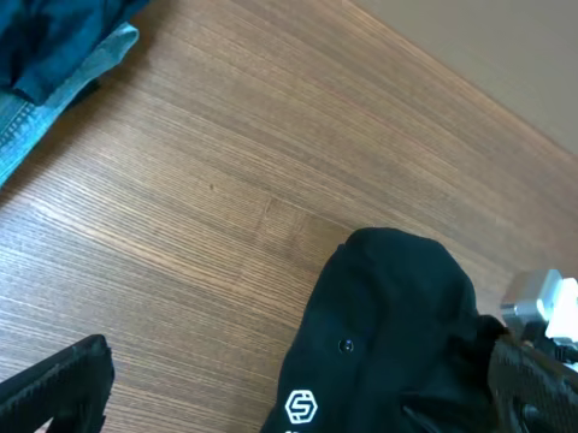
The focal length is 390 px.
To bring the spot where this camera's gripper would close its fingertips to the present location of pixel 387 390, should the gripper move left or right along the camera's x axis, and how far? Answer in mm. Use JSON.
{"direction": "right", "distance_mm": 68}

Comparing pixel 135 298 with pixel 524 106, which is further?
pixel 524 106

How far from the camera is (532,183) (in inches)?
20.18

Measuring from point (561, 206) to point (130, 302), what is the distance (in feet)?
1.818

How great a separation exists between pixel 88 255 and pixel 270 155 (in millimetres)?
177

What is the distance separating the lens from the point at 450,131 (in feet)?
1.569

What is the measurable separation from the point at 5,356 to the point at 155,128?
0.200m

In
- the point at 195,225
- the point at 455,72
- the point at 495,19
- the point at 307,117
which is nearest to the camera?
the point at 195,225

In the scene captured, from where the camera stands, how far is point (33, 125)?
10.94 inches

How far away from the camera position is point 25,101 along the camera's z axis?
27.3 cm

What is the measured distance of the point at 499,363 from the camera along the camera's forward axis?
9.0cm

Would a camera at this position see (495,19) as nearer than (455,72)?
Yes

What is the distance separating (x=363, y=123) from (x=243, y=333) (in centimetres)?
25.5

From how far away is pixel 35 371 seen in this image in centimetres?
7.5

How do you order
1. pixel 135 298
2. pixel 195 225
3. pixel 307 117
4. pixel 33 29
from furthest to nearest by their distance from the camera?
1. pixel 307 117
2. pixel 195 225
3. pixel 135 298
4. pixel 33 29

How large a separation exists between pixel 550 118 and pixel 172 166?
50.9 centimetres

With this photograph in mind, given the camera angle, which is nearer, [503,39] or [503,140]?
[503,39]

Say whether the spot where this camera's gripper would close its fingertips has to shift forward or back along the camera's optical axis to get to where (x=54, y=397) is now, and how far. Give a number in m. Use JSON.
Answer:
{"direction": "back", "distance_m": 0.019}

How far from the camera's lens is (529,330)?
0.201 m

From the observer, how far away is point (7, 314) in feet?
0.886

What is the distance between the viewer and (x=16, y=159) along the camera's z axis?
10.83 inches

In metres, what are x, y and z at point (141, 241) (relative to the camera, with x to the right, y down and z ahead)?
(-0.116, 0.020, 0.314)

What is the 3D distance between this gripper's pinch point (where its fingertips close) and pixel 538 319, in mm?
164

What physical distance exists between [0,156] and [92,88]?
0.090 m

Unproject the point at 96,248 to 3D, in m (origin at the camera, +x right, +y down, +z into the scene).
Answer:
(-0.145, 0.024, 0.301)

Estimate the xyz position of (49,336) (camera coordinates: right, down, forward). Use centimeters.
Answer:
(-16.5, 8.3, 27.5)

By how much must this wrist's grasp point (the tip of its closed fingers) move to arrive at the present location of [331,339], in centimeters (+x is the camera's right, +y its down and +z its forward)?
(3.0, 6.0, 20.1)
